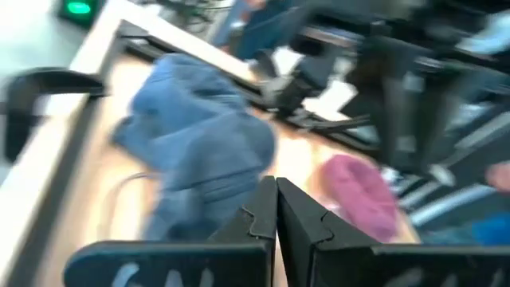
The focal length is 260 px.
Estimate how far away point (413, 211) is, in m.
1.500
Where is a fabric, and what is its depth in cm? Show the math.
Location: (356, 187)
Endpoints: (335, 156), (390, 238)
Apparent size = sqrt((390 - 335)^2 + (238 - 156)^2) = 99 px
Actual size ≈ 18.1 cm
Depth = focal length * actual size / apparent size = 260 * 18.1 / 99 = 47.5 cm
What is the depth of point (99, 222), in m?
0.249
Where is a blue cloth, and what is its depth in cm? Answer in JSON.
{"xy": [190, 131], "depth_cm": 30.1}
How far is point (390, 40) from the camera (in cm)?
15.9
